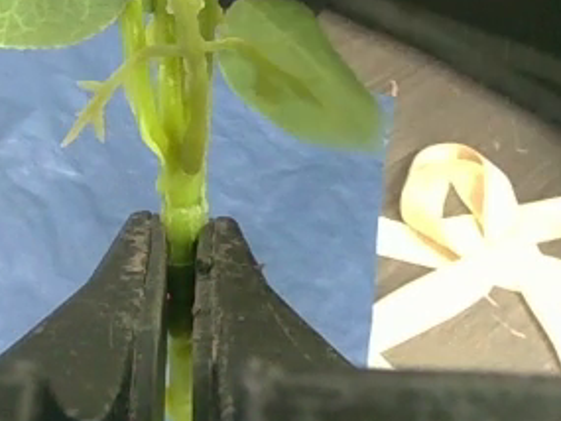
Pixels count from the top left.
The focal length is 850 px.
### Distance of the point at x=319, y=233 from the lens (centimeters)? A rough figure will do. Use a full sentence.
The camera sees the point at x=319, y=233 at a depth of 46 cm.

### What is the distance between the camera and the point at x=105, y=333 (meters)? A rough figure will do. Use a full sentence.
The point at x=105, y=333 sits 0.09 m from the camera.

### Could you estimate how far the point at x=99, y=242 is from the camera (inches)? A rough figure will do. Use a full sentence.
The point at x=99, y=242 is at a depth of 16 in.

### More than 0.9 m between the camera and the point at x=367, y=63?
No

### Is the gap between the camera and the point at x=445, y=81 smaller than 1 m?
Yes

